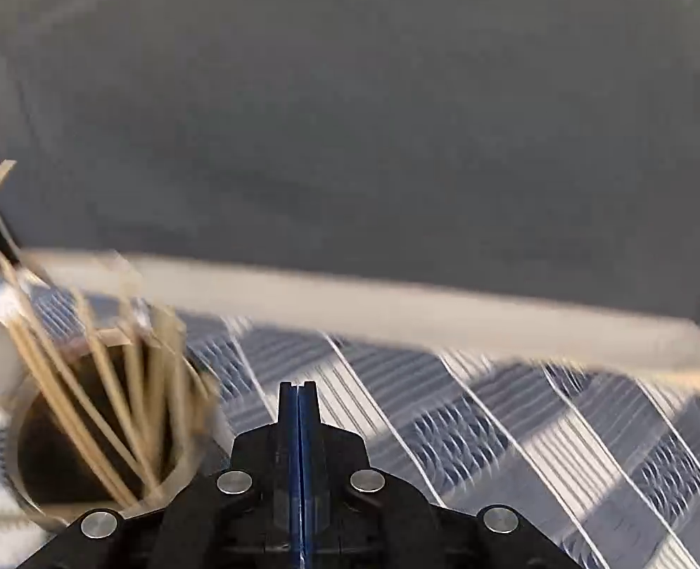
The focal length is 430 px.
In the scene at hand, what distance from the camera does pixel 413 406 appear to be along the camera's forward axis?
13.40 inches

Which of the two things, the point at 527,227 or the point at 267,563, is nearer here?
the point at 267,563

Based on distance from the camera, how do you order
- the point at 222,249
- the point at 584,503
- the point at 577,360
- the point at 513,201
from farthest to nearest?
the point at 222,249
the point at 577,360
the point at 513,201
the point at 584,503

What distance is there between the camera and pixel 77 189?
1.388ft

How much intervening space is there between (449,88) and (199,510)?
0.991ft

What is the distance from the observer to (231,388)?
357mm

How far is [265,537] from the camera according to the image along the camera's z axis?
68 millimetres

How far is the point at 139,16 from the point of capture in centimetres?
27.3

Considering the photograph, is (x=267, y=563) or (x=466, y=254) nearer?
(x=267, y=563)

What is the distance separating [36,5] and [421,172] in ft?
1.284

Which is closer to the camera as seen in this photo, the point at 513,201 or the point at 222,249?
the point at 513,201

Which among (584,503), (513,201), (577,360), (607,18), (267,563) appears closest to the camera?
(267,563)

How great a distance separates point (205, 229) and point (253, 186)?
0.085 meters

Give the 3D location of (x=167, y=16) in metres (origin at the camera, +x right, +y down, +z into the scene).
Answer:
(-0.136, -0.215, 0.273)

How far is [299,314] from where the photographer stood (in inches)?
16.61

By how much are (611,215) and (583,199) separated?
3.3cm

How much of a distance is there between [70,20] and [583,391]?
1.864 ft

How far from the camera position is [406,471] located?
11.82 inches

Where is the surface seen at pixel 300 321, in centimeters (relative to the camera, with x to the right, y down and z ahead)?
(-4.8, 3.5, 41.3)

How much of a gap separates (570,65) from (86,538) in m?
0.346

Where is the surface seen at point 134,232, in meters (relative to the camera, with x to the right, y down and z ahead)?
(-0.246, -0.061, 0.453)

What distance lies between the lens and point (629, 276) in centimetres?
35.9

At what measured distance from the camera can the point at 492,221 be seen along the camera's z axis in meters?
0.357
